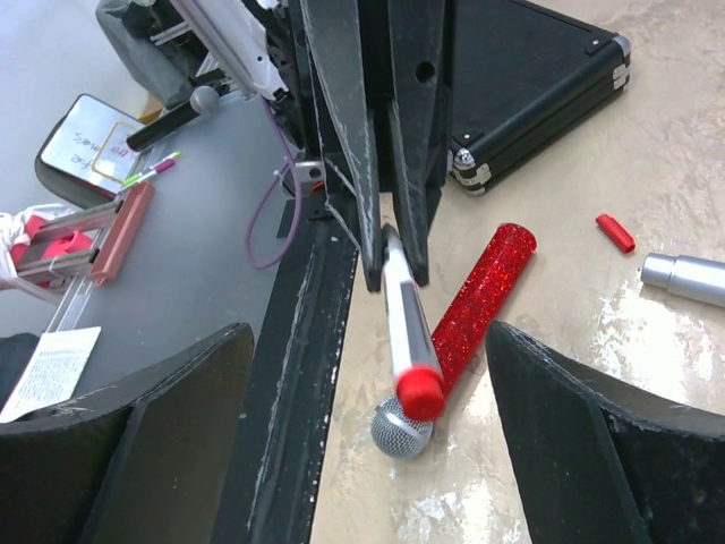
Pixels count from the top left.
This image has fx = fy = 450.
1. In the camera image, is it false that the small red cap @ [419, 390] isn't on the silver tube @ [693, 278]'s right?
no
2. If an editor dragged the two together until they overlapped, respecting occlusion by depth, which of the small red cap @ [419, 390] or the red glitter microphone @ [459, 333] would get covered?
the red glitter microphone
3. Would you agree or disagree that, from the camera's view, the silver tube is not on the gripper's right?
disagree
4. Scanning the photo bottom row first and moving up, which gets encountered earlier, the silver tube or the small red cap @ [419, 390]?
the small red cap
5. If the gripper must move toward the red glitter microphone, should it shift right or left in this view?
right
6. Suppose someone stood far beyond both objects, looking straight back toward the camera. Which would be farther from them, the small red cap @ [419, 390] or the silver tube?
the small red cap
